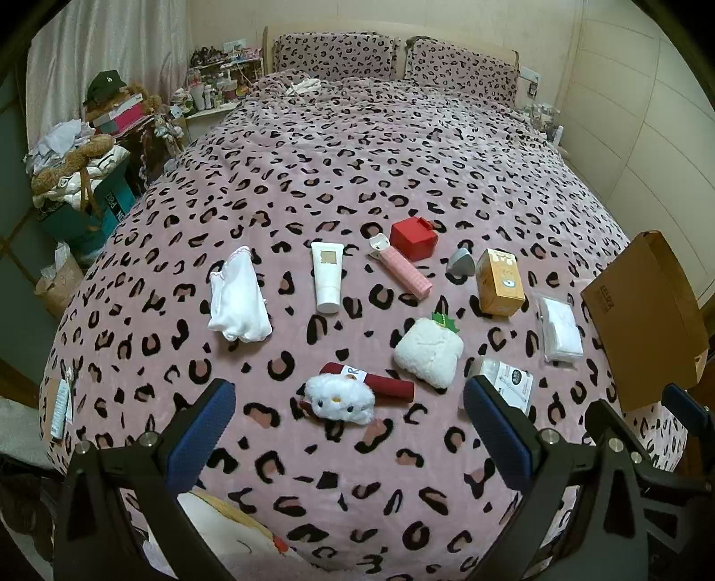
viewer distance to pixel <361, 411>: 249 millimetres
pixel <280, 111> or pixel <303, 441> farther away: Pixel <280, 111>
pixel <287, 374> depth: 294 millimetres
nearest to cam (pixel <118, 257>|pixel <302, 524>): Pixel <302, 524>
